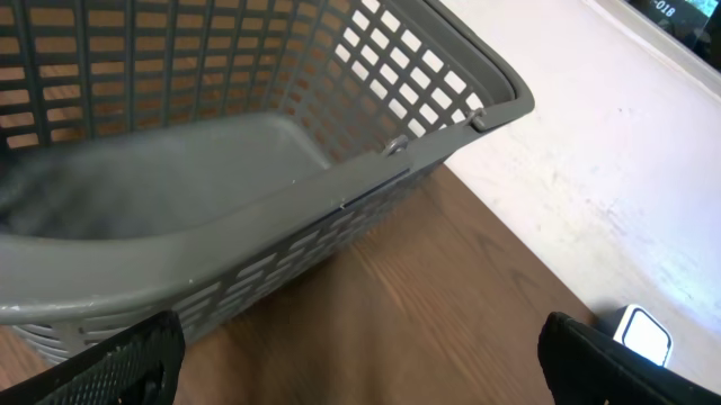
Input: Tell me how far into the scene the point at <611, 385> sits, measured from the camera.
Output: About 6.9 centimetres
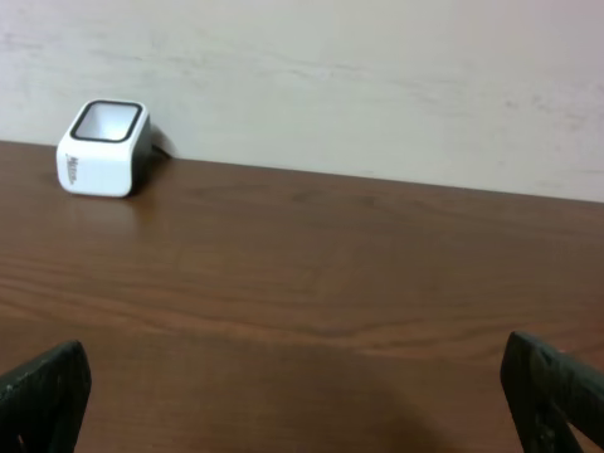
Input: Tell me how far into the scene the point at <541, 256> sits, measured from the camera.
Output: About 45.9 centimetres
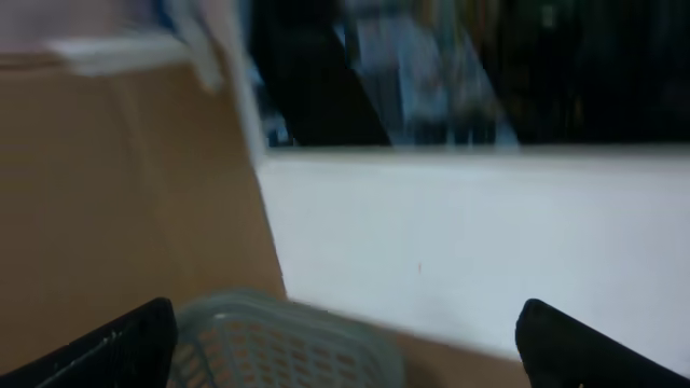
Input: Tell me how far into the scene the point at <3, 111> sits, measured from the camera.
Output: About 38.2 centimetres
